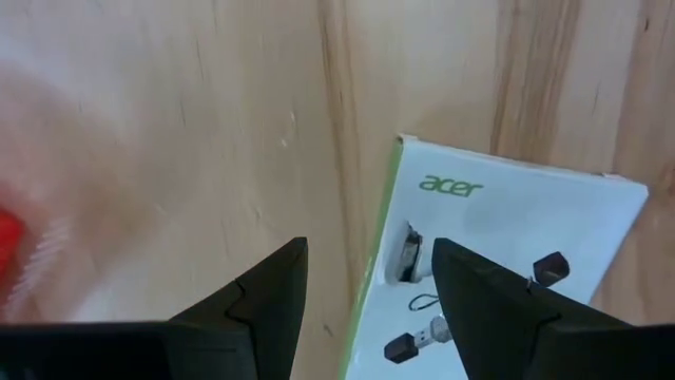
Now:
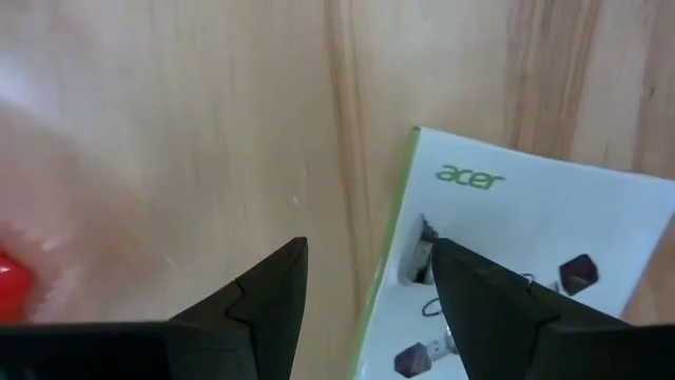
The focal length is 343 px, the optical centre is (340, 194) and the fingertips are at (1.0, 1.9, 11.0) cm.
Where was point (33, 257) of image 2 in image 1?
[23, 207]
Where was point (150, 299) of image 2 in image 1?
[144, 250]
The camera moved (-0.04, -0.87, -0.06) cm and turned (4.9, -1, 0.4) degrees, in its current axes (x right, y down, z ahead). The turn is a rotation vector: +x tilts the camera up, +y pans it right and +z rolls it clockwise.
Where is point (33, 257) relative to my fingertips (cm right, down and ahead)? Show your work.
Same point in image 1: (23, 207)
Lens distortion: small
Corrected for the turn = (23, 207) rotated by (-4.9, 1, -0.4) degrees = (32, 238)
Shift in y = 238 - 257 = -19 px
Pixels from centre = 238 - 194 = 44 px
Depth = (focal length * move down - pixels from centre * move ahead) / shift = (343 * (-0.87) - 44 * (-0.06)) / (-19) = (-298.41 - (-2.64)) / (-19) = -295.77 / (-19) = 15.6 cm
Right of the camera ≈ -14.2 cm
Down from the camera ≈ 2.9 cm
Offset = (right, down, depth) - fingertips = (-14.2, 2.9, 15.6) - (1.0, 1.9, 11.0) = (-15.2, 1.0, 4.6) cm
Between the fingers? no
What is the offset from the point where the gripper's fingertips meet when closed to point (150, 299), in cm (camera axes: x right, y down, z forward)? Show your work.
Same point in image 1: (144, 250)
Lens distortion: small
Corrected for the turn = (144, 250) rotated by (-4.9, 1, -0.4) degrees = (149, 281)
Shift in y = 281 - 299 = -18 px
Pixels from centre = 281 - 194 = 87 px
Depth = (focal length * move down - pixels from centre * move ahead) / shift = (343 * (-0.87) - 87 * (-0.06)) / (-18) = (-298.41 - (-5.22)) / (-18) = -293.19 / (-18) = 16.3 cm
Right of the camera = (x - centre x) * depth / focal length = (150 - 340) * 16.3 / 343 = -9.0 cm
Down from the camera = (y - centre y) * depth / focal length = (299 - 194) * 16.3 / 343 = 5.0 cm
Offset = (right, down, depth) - fingertips = (-9.0, 5.0, 16.3) - (1.0, 1.9, 11.0) = (-10.0, 3.1, 5.3) cm
Between the fingers? no
